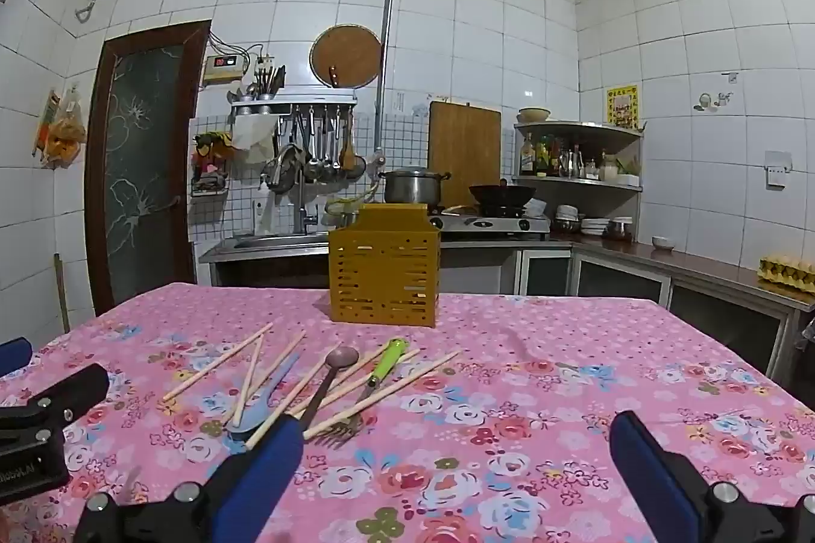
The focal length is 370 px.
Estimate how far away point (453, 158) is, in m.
1.887
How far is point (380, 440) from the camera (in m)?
0.265
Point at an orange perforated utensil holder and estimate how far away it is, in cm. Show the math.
Position in the image: (384, 261)
Edge pixels: (329, 262), (438, 265)
Apparent span = sqrt((438 - 329)^2 + (265 - 262)^2) = 109 px
Physical span ≈ 15.5 cm
Distance = focal length * physical span / apparent span = 370 * 15.5 / 109 = 52.6 cm
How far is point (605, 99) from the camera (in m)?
1.965
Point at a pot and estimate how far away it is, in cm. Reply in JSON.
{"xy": [408, 185], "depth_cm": 148.3}
